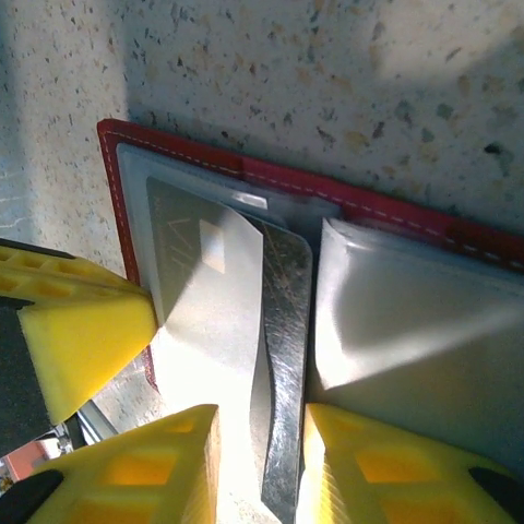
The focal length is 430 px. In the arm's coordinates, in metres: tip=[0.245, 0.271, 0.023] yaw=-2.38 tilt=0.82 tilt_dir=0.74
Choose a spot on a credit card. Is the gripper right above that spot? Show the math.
Credit card: pixel (283, 317)
Going straight down, the gripper lands at: (284, 409)
Gap right in the image ≈ -0.001 m
Gap up in the image ≈ 0.025 m
Image right, in the arm's axes = (cos(yaw), sin(yaw)) = (cos(-2.38), sin(-2.38)) = (-0.724, -0.690)
Image up, in the arm's axes = (-sin(yaw), cos(yaw)) = (0.690, -0.724)
Move = gap right · image right + gap up · image up = -0.001 · (-0.724, -0.690) + 0.025 · (0.690, -0.724) = (0.018, -0.017) m
New position = tip + move = (0.245, 0.271) + (0.018, -0.017) = (0.263, 0.254) m
Distance to move = √(0.018² + (-0.017)²) = 0.025 m
Lined up (within 0.02 m)? 0.025 ≥ 0.02, so no
